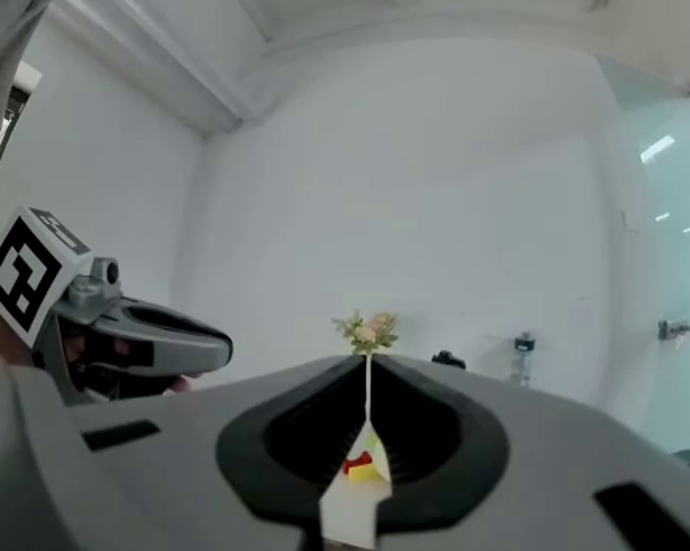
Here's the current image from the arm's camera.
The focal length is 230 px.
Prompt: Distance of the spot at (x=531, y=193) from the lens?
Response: I'd say 0.707 meters.

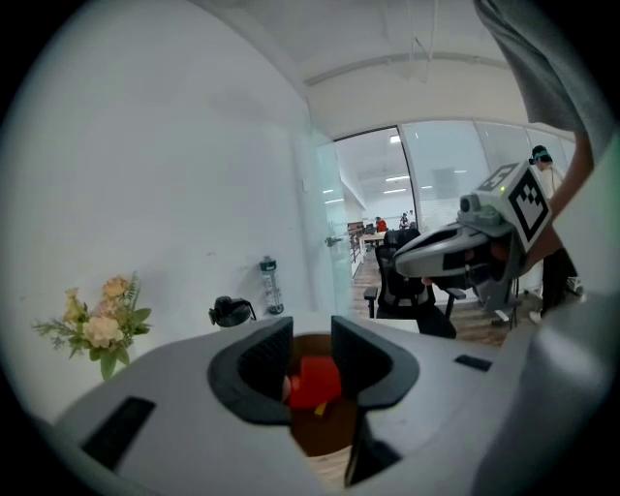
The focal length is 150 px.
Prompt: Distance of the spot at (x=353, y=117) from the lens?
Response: I'd say 1.329 meters.

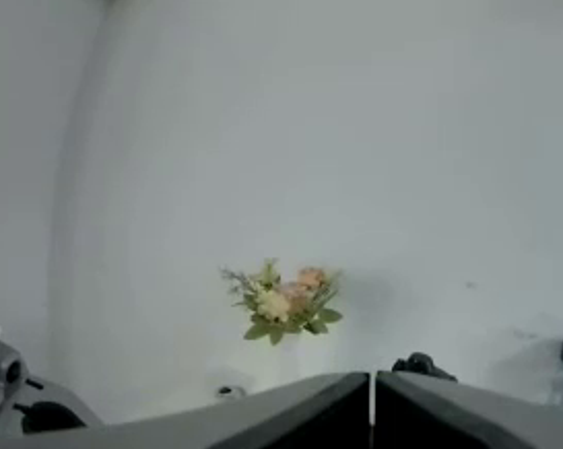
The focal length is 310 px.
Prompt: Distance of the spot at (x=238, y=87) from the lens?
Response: I'd say 0.811 meters.

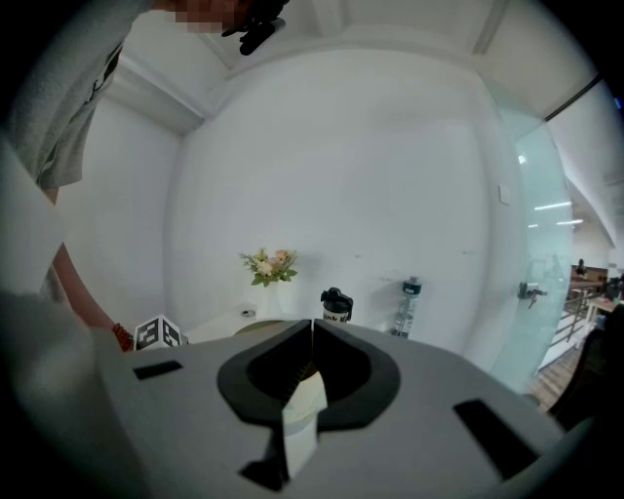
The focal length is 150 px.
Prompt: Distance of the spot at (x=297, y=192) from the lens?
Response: I'd say 0.637 meters.

